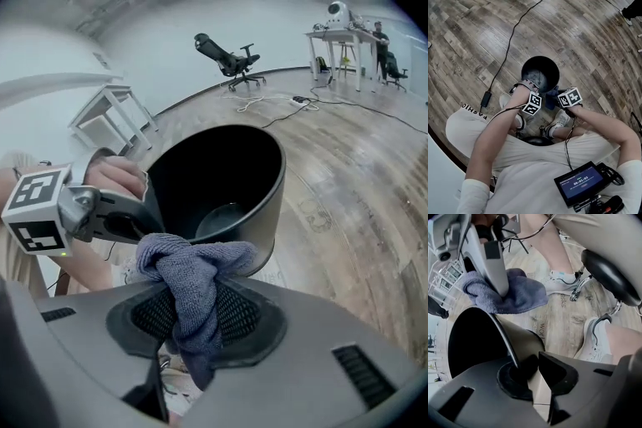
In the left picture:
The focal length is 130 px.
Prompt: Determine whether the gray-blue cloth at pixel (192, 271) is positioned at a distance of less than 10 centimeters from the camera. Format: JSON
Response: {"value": true}

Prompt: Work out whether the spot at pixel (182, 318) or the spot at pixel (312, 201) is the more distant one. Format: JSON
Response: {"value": "spot at pixel (312, 201)"}

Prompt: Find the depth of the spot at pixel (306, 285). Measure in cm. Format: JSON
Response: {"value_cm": 23.7}

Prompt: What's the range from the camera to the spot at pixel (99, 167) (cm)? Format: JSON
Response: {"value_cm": 10.6}

